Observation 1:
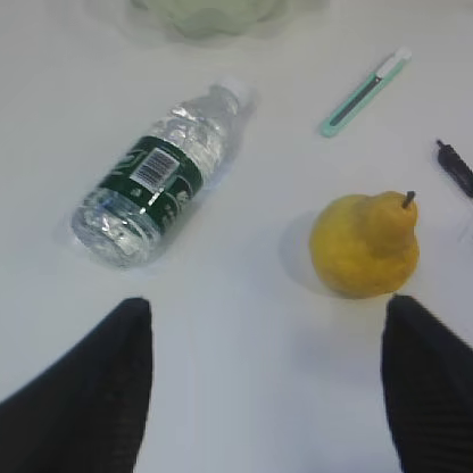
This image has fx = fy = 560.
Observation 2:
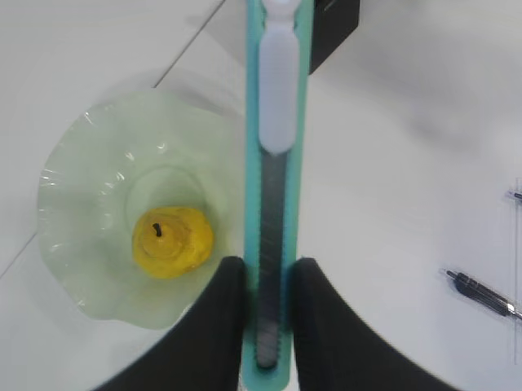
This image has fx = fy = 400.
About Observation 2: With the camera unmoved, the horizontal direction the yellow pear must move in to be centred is right.
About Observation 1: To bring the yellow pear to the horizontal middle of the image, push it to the left.
